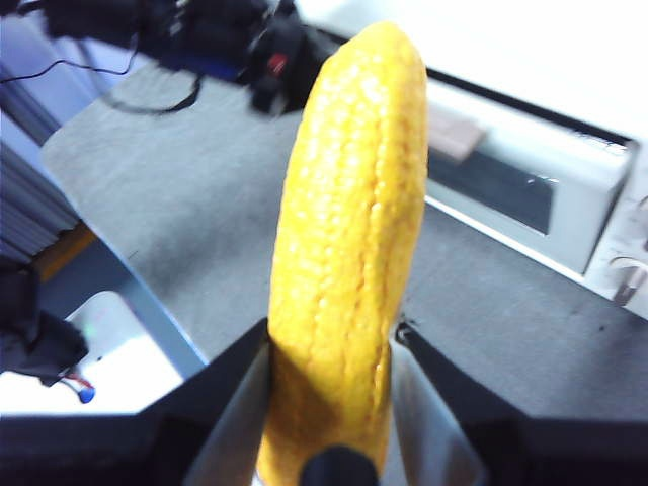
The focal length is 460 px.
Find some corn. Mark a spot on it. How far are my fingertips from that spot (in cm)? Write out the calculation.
Where the fingertips would meet: at (331, 329), depth ≈ 13.4 cm
Corn: at (351, 205), depth ≈ 9.9 cm
Forward = object depth - fingertip depth = 9.9 - 13.4 = -3.5 cm
Right of the fingertips ≈ 0.4 cm
Down from the fingertips ≈ -3.4 cm
Distance = sqrt(forward^2 + right^2 + down^2) = sqrt((-3.5)^2 + 0.4^2 + (-3.4)^2) = 4.9 cm
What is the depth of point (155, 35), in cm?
33.5
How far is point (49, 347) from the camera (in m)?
0.448
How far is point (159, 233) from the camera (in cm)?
55.9
